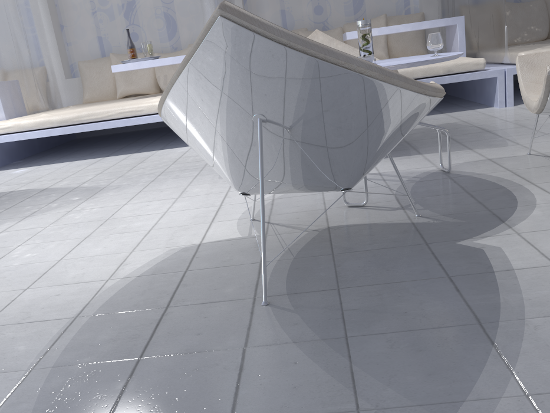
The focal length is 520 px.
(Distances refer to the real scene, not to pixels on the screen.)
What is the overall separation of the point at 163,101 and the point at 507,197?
130 centimetres

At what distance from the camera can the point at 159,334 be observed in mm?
1303

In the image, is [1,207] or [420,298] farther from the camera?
[1,207]

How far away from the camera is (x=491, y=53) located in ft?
13.9

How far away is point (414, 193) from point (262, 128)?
3.22 feet

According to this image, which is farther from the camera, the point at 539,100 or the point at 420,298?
the point at 539,100

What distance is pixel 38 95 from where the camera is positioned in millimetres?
5694

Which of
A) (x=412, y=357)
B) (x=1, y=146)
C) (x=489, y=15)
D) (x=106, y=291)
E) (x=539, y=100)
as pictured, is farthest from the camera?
(x=1, y=146)

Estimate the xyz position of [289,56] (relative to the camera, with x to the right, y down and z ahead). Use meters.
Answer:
(0.03, -0.35, 1.23)

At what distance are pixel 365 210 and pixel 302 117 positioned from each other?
0.77 m

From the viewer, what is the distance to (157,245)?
6.49 feet

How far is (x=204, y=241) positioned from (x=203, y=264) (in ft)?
0.74

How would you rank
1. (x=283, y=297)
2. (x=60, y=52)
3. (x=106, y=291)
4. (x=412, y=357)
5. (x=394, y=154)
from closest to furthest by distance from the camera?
(x=412, y=357) → (x=283, y=297) → (x=106, y=291) → (x=394, y=154) → (x=60, y=52)

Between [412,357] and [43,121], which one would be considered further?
[43,121]

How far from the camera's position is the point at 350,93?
4.29 ft

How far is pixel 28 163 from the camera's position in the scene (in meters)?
4.77

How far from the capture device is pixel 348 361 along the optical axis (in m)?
1.08

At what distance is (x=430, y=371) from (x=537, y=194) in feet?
3.95

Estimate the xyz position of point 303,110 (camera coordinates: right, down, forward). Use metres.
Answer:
(0.07, -0.25, 1.34)

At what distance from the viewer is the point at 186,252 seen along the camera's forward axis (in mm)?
1852

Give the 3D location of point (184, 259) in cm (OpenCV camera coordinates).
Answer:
(-31, 18, 179)

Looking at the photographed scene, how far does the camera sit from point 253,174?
61.8 inches

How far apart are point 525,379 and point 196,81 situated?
1.00 meters
